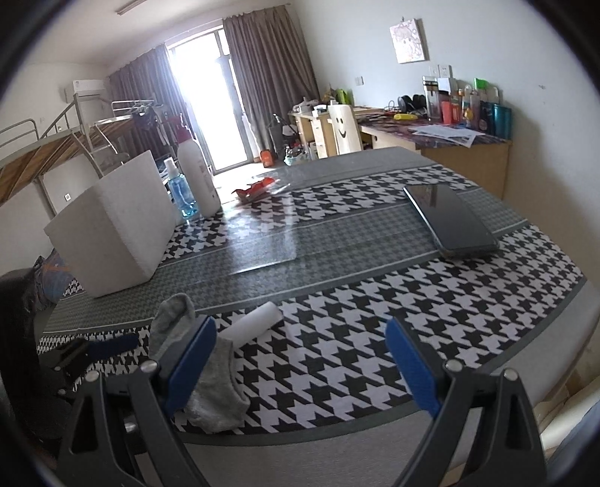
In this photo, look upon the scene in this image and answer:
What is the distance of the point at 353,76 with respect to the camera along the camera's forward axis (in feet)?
5.703

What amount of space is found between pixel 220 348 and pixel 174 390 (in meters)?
0.100

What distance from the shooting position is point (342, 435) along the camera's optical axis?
10.6cm

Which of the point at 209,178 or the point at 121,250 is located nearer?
the point at 121,250

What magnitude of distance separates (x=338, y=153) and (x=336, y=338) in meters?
1.402

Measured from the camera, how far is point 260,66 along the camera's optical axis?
2656mm

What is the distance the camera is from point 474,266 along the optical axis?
178 mm

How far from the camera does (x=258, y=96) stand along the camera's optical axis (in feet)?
9.679

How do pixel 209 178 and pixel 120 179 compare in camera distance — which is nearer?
pixel 120 179

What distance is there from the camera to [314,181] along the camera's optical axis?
1.353ft

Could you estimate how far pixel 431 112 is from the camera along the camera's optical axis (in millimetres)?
834

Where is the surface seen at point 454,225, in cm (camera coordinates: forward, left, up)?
(21.1, -17.0, 3.3)

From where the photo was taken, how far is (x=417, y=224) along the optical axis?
0.248 metres

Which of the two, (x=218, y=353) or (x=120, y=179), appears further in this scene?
(x=120, y=179)

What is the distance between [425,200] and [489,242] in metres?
0.106

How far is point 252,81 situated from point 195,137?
4.242 feet

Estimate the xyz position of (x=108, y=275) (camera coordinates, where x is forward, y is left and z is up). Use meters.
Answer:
(0.254, 0.287, -0.030)

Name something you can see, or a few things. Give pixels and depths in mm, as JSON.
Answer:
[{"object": "small white cylindrical roll", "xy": [255, 321], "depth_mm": 178}]
